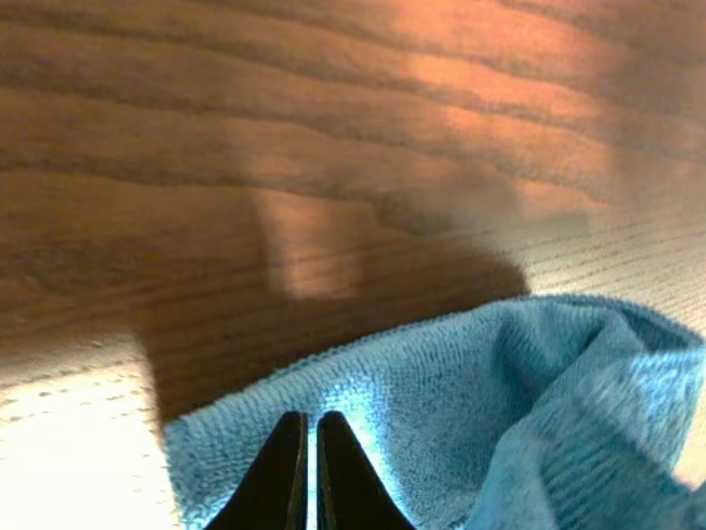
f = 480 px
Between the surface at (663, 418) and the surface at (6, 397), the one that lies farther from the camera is the surface at (663, 418).
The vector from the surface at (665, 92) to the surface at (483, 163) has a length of 0.097 m.
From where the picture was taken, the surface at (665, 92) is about 0.190 m away.
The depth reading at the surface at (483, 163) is 0.145 m.
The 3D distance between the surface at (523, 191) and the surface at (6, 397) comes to 0.149 m.
